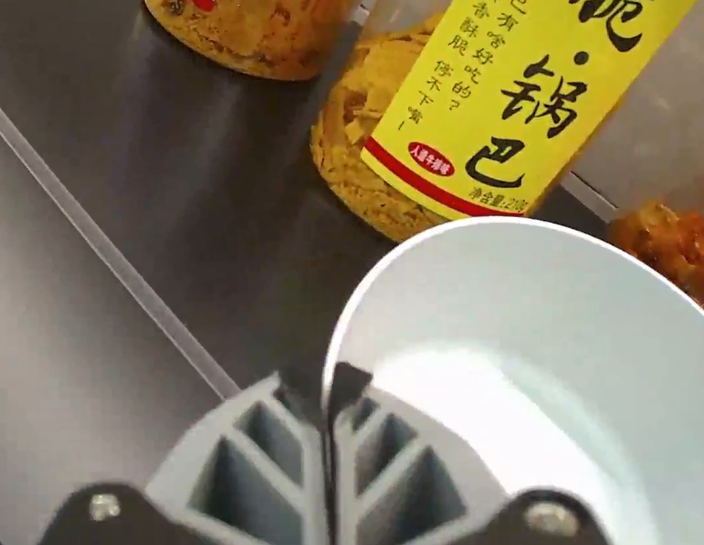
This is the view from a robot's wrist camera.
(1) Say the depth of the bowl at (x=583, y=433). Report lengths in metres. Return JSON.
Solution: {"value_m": 0.184}
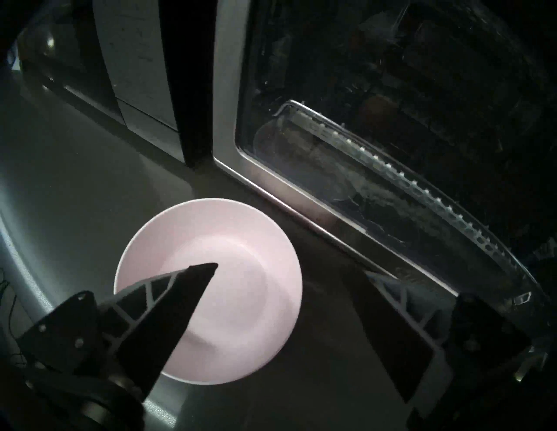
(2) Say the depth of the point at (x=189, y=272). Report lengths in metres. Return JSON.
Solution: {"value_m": 0.095}
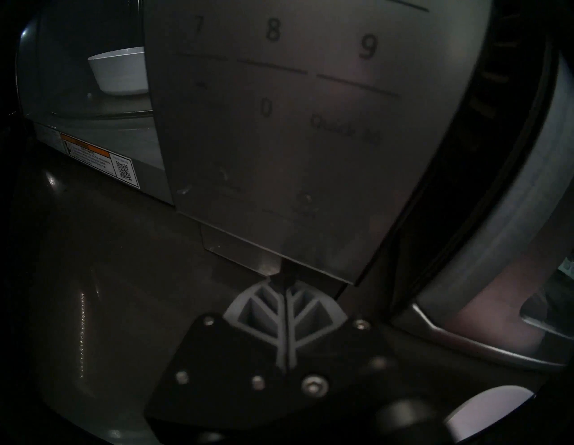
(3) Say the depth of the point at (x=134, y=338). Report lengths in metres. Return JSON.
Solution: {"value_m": 0.105}
